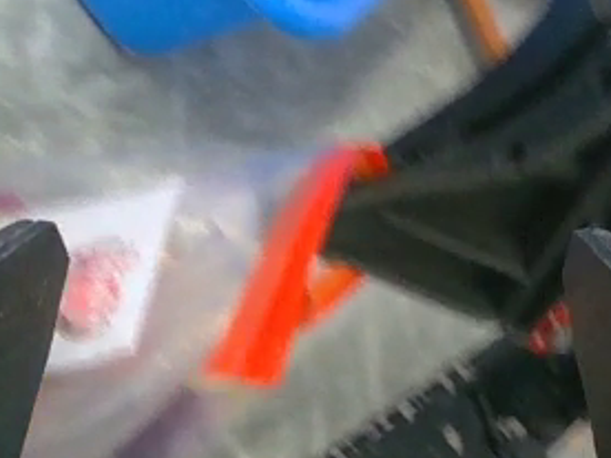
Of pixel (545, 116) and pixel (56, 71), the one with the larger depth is pixel (56, 71).
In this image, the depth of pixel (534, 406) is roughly 24.2 inches.
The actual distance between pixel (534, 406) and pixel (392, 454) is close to 5.1 inches.
